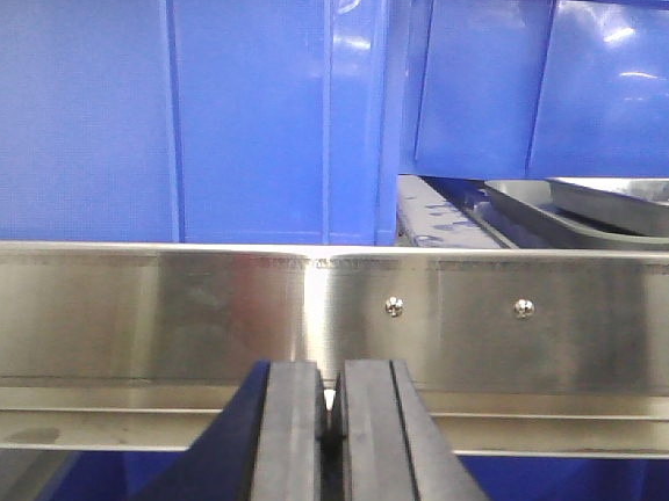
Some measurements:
Depth of the tray located at (612, 205) from the viewer? Reply in plain English. Answer: Roughly 401 millimetres.
Depth of point (227, 394) from the viewer? Reply in plain English. Answer: Roughly 258 millimetres.
Depth of point (81, 307) from the viewer? Reply in plain English. Answer: Roughly 251 millimetres.
Depth of point (466, 280) from the viewer? Reply in plain English. Answer: Roughly 253 millimetres.
Depth of point (156, 415) from the viewer? Reply in plain English. Answer: Roughly 260 millimetres.
Depth of point (144, 246) from the viewer? Reply in plain English. Answer: Roughly 249 millimetres.
What depth does the camera see point (560, 77) at? Reply in plain English. Answer: Around 518 millimetres.
Please report the distance between the lens and point (601, 113). Reply in plain English. Answer: The depth is 536 millimetres.
